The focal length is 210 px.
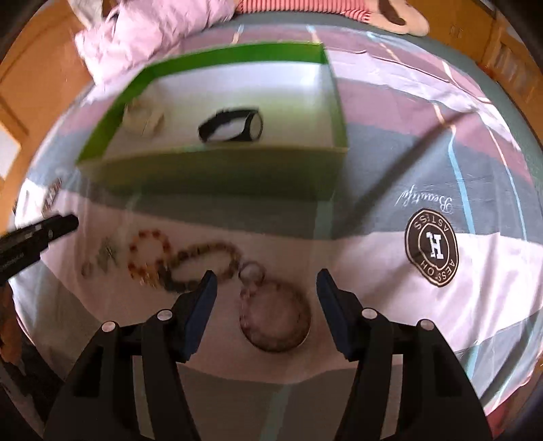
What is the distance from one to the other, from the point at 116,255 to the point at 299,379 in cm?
21.8

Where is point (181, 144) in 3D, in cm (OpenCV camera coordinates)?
(-10.7, -9.5, 23.2)

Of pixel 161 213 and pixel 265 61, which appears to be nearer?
pixel 161 213

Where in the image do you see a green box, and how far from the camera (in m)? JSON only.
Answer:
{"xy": [217, 173], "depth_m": 0.160}

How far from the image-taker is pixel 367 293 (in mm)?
155

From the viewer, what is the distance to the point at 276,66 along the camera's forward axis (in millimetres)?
235

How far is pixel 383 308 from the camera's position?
14.8 centimetres

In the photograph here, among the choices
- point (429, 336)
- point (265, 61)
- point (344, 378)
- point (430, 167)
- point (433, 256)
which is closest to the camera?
point (429, 336)

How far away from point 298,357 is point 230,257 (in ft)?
0.336

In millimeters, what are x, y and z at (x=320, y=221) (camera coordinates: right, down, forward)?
(46, 0, 181)

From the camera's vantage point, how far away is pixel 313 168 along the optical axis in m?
0.143

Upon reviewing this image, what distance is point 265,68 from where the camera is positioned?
0.785ft

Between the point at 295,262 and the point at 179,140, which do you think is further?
the point at 179,140

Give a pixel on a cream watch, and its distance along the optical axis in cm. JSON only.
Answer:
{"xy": [142, 117], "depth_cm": 20.5}

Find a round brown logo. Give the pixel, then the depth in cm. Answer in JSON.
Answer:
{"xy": [433, 247], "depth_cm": 16.0}

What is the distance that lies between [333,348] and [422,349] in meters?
0.109

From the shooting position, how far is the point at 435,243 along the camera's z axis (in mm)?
161

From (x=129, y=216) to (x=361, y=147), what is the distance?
0.902 feet

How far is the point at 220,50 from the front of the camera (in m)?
0.212

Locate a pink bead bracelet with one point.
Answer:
(275, 315)

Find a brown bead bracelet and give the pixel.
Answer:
(203, 265)

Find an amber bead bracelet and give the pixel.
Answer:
(149, 251)

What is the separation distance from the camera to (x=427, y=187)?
184 mm
